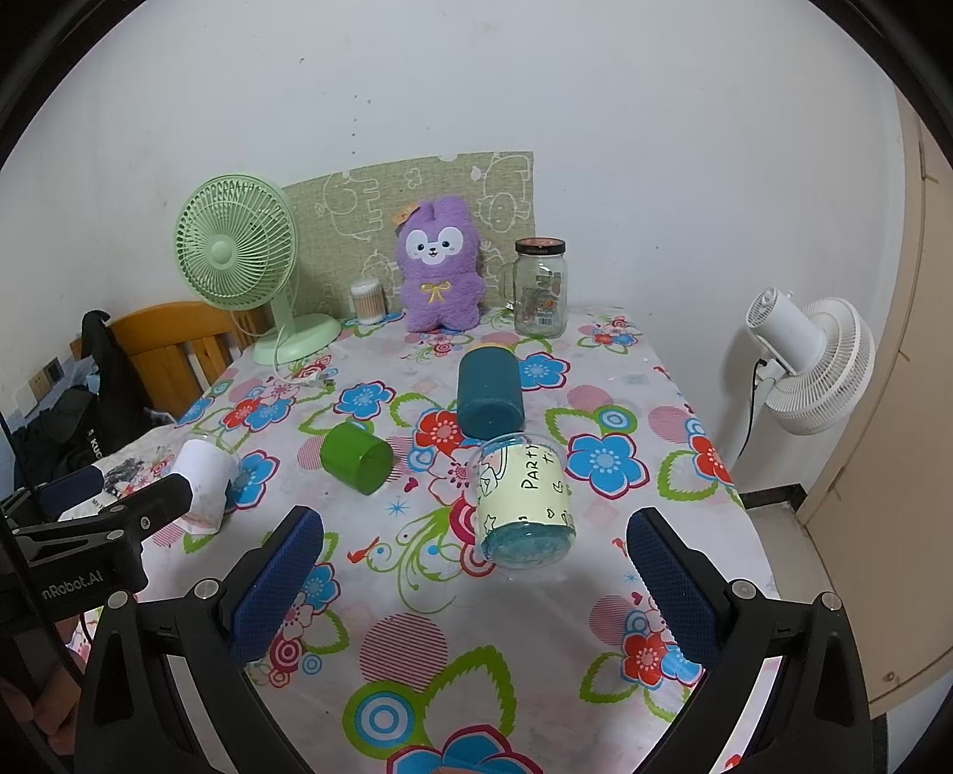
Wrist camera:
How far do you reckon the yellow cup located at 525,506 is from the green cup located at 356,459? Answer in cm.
About 14.9 cm, straight-line.

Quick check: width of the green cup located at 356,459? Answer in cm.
Probably around 6.6 cm.

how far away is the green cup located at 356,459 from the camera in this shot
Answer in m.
Depth: 0.289 m.

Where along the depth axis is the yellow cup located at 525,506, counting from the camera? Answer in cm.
That's 21.3 cm.

